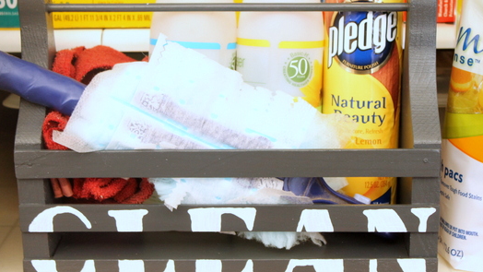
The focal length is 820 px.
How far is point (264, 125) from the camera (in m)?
0.646
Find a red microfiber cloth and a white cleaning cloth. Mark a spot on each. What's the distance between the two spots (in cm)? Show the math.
Red microfiber cloth: at (58, 121), depth ≈ 63.4 cm
White cleaning cloth: at (192, 111), depth ≈ 64.0 cm
Difference across the image ≈ 10.4 cm
Depth difference = 64.0 - 63.4 = 0.6 cm
Distance = sqrt(difference across the image^2 + depth difference^2) = sqrt(10.4^2 + 0.6^2) = 10.4 cm
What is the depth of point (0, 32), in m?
0.805
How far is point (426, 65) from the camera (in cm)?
65.3
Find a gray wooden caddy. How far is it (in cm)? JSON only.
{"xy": [199, 228], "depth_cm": 64.2}
